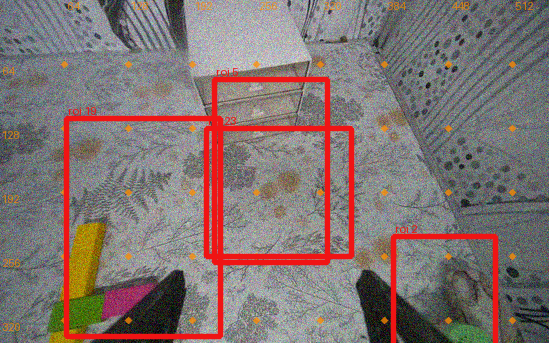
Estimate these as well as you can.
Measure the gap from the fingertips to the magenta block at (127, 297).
26.7 cm
